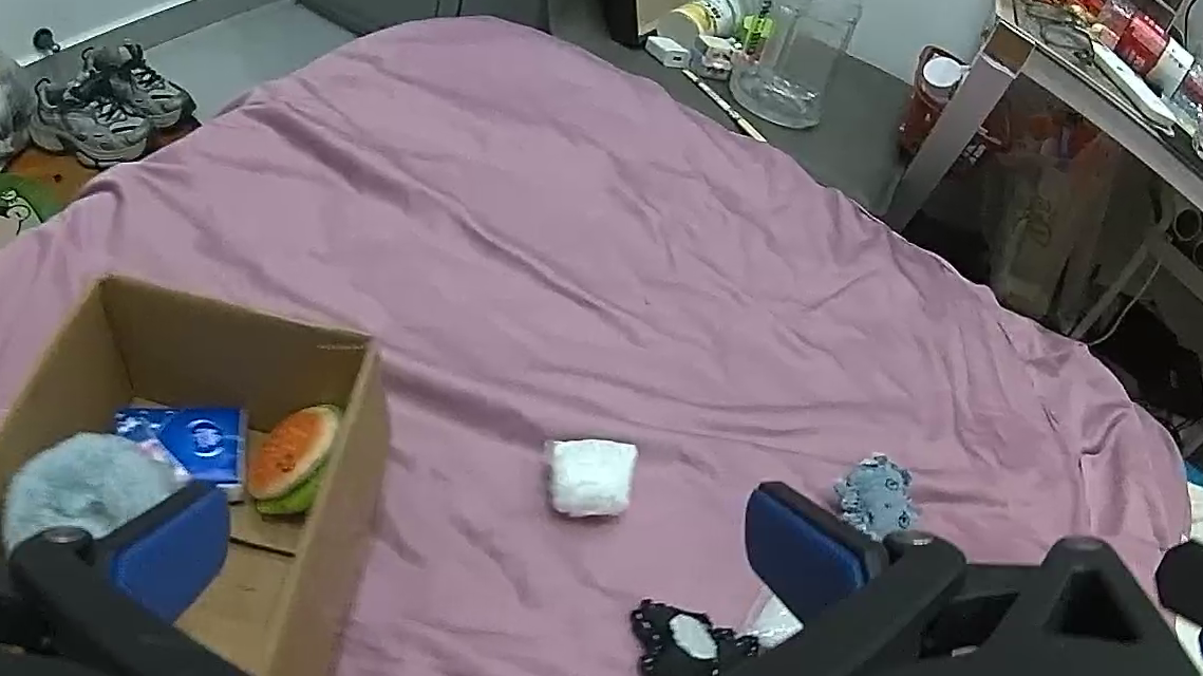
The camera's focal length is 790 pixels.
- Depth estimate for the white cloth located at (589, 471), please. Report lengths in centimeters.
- 39.7 centimeters
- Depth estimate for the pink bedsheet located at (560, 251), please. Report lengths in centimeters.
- 55.9 centimeters
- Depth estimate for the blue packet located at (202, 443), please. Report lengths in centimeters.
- 37.7 centimeters
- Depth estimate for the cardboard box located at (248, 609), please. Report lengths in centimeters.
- 34.4 centimeters
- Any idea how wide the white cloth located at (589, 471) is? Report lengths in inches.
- 1.7 inches
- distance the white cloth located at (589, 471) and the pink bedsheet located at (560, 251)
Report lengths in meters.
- 0.203 meters
